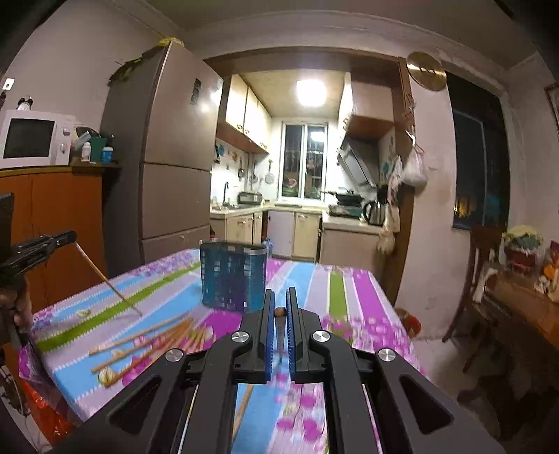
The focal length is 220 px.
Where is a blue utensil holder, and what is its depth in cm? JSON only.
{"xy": [232, 276], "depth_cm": 41.4}
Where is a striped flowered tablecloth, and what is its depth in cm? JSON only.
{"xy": [314, 279], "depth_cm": 64.0}
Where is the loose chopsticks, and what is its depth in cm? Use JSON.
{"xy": [147, 346], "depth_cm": 27.8}
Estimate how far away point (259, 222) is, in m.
2.701
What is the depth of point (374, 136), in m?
1.787
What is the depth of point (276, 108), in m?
2.863
